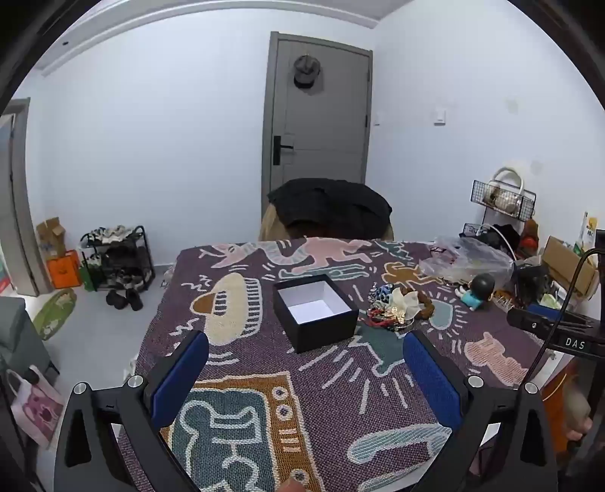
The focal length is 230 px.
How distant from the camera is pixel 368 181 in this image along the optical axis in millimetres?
1895

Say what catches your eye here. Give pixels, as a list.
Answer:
- box [316, 316]

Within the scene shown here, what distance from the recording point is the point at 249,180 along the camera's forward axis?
171.1cm

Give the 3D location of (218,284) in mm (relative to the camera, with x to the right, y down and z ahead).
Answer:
(-191, 47, 492)

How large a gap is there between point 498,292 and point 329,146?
1.65 m

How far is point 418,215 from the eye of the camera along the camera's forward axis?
1334 mm

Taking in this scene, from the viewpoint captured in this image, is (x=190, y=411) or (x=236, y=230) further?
(x=236, y=230)

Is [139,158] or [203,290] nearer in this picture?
[203,290]

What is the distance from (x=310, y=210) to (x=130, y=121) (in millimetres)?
1710

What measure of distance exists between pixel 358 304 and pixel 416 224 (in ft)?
3.71

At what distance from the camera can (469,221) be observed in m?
0.94

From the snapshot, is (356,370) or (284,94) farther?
(284,94)

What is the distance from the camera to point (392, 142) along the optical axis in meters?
1.46

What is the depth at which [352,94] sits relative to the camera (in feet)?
5.09

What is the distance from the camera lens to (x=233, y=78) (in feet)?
4.23

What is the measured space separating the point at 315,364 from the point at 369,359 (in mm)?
84

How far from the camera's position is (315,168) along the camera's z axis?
180.2cm

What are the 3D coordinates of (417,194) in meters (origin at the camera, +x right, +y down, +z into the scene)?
(0.717, -0.437, 1.309)
